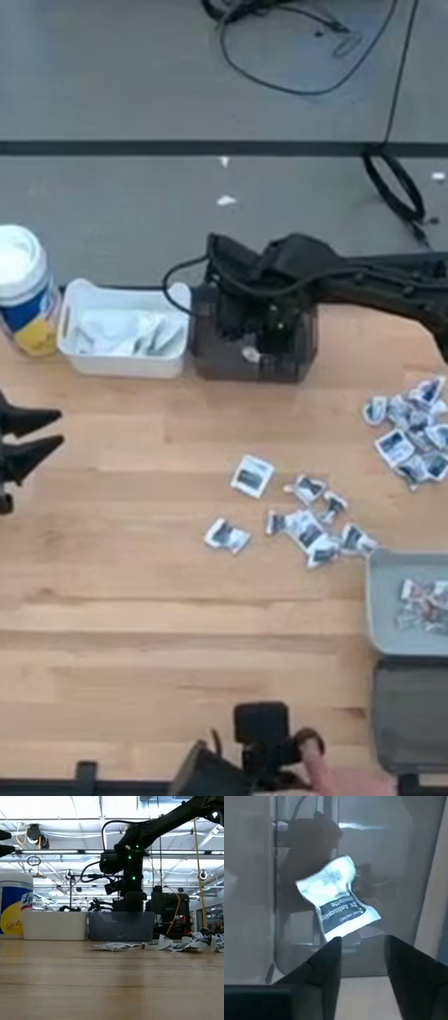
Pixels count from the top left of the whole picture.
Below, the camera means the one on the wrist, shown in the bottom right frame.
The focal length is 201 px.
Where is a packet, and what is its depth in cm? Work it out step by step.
Position in the image: (337, 907)
Edge pixels: (322, 868), (353, 931)
Span in the image = √((353 - 322)² + (931 - 868)²) = 70 px
Actual span ≈ 4.9 cm
Depth = focal length × actual span / span in the image = 201 × 4.9 / 70 = 14.1 cm
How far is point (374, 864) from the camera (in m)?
0.145
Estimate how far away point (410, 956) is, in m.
0.077
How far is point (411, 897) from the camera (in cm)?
16.0
